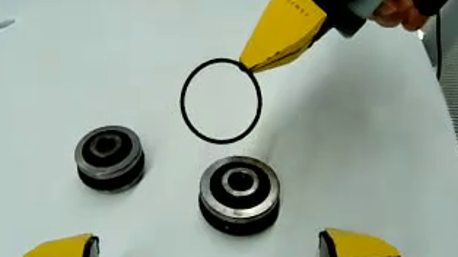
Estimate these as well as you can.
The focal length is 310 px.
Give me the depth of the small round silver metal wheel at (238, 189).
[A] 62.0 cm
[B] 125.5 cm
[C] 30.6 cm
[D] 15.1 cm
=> D
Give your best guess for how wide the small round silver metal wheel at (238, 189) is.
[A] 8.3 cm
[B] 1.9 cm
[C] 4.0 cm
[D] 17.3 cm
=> C
